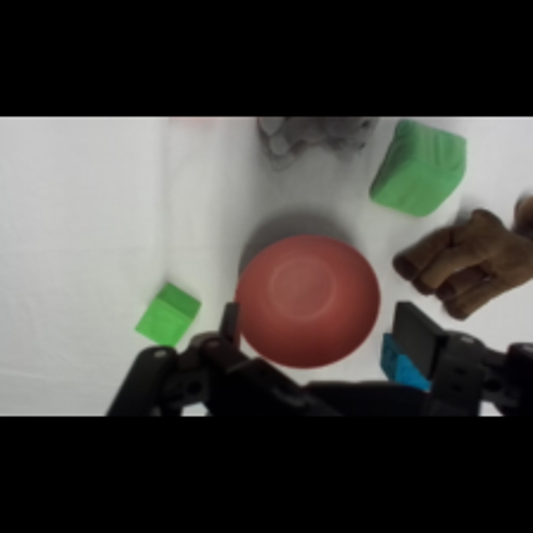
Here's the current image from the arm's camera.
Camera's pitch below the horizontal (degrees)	73
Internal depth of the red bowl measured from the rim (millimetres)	49
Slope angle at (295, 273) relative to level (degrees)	4
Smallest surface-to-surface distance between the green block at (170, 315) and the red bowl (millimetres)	59
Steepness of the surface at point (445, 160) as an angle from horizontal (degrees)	29
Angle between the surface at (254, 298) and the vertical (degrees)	42
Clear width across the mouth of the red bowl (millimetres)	166
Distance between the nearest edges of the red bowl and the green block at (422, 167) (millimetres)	65
